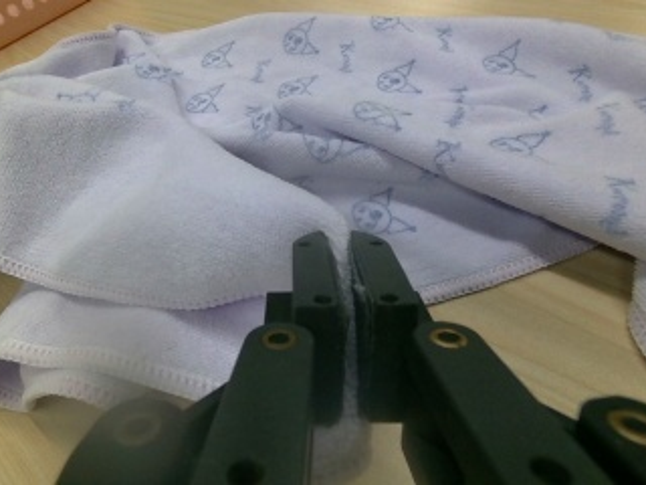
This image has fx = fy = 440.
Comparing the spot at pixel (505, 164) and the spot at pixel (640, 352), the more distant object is the spot at pixel (505, 164).
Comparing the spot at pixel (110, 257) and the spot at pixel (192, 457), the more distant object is the spot at pixel (110, 257).
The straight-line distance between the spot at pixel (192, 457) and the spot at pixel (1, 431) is 15.6 centimeters.
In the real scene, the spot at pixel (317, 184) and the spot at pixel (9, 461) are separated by 16.2 centimeters, point to point.
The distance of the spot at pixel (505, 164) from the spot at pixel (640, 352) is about 7.9 centimeters.
